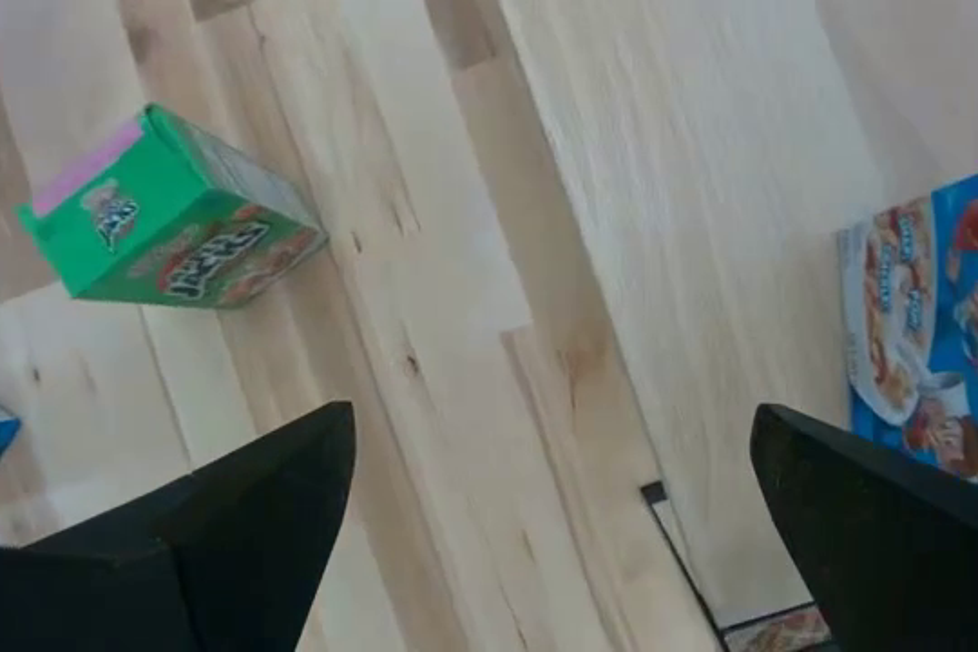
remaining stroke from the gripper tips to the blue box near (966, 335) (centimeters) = 2
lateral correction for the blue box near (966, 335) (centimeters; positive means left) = -9
